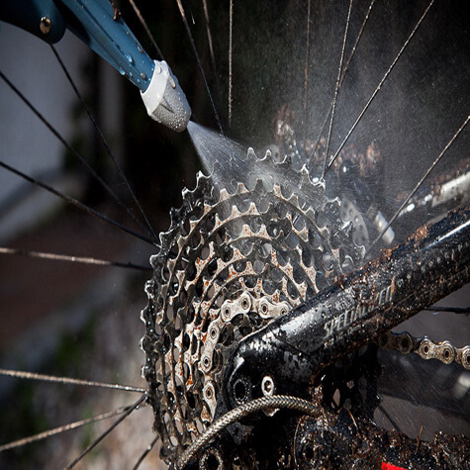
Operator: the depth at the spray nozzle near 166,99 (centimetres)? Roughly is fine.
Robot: Roughly 40 centimetres.
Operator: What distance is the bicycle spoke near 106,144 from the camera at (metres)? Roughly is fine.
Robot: 0.45 metres from the camera.
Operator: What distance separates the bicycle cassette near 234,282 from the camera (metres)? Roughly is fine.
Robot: 0.38 metres.
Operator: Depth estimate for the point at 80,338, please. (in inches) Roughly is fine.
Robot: Somewhere near 21 inches.
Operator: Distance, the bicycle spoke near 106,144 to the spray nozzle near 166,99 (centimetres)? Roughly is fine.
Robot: Approximately 6 centimetres.
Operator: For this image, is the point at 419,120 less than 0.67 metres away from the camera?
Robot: Yes.
